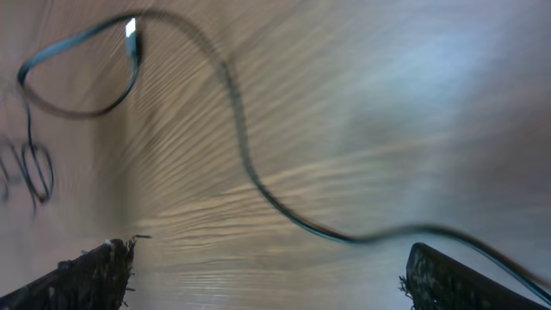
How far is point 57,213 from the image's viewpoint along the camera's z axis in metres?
0.60

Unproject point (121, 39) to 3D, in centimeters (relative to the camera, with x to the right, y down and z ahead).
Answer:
(-18.8, -14.2, 34.4)

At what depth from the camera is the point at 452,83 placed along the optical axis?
166mm

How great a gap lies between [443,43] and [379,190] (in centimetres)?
10.3

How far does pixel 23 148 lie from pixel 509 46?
2.846 ft

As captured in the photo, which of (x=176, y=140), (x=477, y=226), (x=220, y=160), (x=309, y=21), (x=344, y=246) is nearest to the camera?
(x=477, y=226)

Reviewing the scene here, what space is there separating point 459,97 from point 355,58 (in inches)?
2.73

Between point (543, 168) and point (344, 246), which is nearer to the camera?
point (543, 168)

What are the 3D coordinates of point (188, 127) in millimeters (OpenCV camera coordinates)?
(-92, -29, 306)

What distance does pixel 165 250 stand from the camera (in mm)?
381

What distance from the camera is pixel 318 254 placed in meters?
0.24

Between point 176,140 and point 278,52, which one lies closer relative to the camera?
point 278,52

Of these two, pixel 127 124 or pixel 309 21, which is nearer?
pixel 309 21

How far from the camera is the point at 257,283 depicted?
293 mm

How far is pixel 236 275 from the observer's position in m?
0.31

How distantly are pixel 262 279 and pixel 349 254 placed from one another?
0.11 m

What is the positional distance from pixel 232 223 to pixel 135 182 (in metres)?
0.18

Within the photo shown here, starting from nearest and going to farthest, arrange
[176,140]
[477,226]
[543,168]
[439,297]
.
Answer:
[439,297], [543,168], [477,226], [176,140]

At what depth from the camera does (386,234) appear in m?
0.21

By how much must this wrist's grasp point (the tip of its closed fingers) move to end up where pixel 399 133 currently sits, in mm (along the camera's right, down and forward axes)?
(85, -49, 93)

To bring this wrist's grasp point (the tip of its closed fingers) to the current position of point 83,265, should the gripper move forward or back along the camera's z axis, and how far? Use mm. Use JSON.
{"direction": "back", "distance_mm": 23}

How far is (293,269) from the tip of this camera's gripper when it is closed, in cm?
18.4

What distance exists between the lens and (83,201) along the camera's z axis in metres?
0.51

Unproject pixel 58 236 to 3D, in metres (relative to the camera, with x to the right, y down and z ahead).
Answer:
(-0.485, 0.187, 0.627)

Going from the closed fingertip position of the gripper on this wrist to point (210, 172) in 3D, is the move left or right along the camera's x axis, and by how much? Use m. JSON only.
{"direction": "left", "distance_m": 0.067}

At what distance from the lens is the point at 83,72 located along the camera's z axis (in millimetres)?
416

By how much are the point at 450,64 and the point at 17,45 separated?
72.6 centimetres
